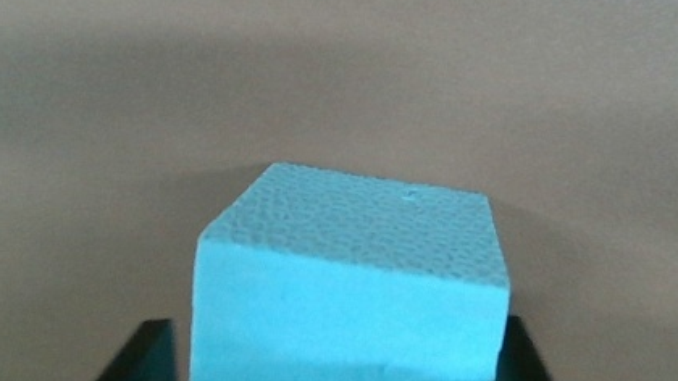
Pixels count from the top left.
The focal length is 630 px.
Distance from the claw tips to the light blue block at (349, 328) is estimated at 5.4 cm.
